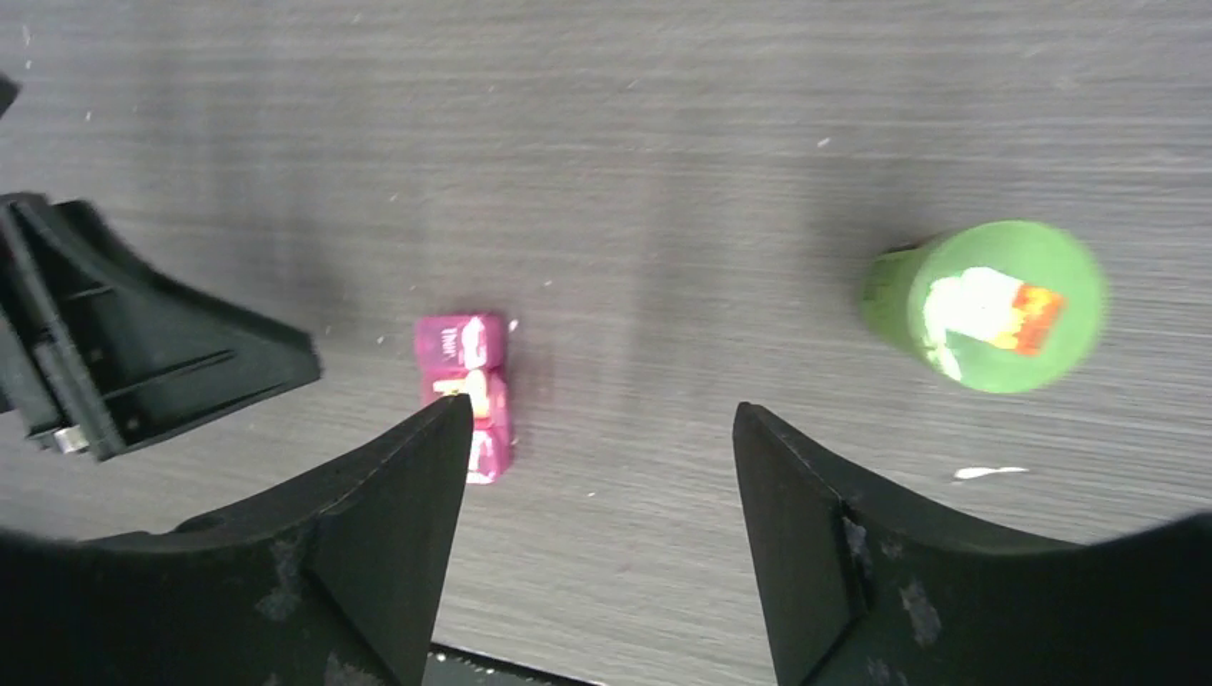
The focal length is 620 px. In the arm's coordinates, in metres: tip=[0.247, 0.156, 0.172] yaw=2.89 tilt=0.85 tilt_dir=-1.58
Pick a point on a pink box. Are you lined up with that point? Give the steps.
Pink box: at (460, 339)
Spot straight below the gripper: (689, 358)
Offset right in the image ~ -0.109 m
Offset up in the image ~ 0.008 m
Image right, in the arm's axes = (cos(yaw), sin(yaw)) = (cos(2.89), sin(2.89)) = (-0.969, 0.249)
Image up, in the arm's axes = (-sin(yaw), cos(yaw)) = (-0.249, -0.969)
Move = offset right * image right + offset up * image up = -0.109 * (-0.969, 0.249) + 0.008 * (-0.249, -0.969) = (0.104, -0.035) m
Goal = tip + move = (0.247, 0.156) + (0.104, -0.035) = (0.351, 0.121) m
Distance to move = sqrt(0.104**2 + (-0.035)**2) = 0.110 m
Lined up (within 0.02 m)? 0.110 >= 0.02, so no
